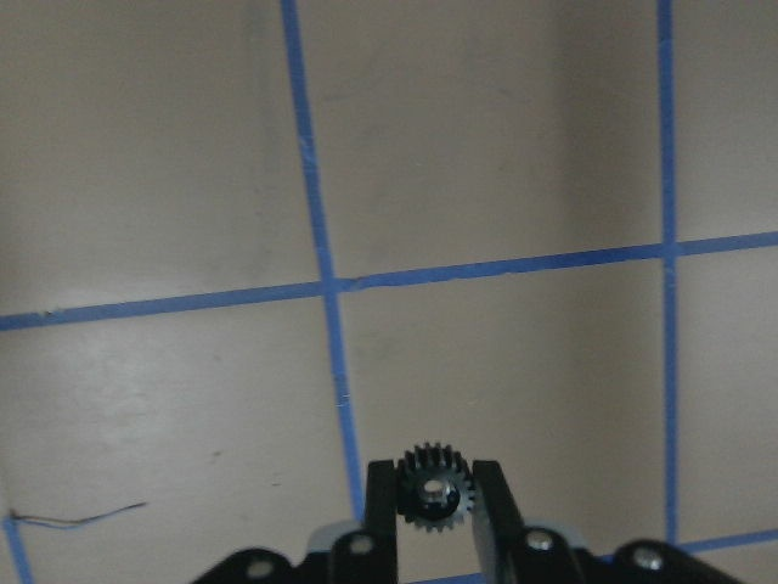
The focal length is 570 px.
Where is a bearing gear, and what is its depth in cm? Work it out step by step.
Position in the image: (435, 492)
Endpoints: (436, 443), (436, 528)
Size in the image = 528 − 443 = 85 px
Actual size ≈ 2.2 cm
Depth = focal length × actual size ÷ size in the image = 570 × 2.2 ÷ 85 = 14.8 cm
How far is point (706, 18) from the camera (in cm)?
36.6
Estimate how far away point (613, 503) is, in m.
0.43
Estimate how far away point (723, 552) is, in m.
0.45
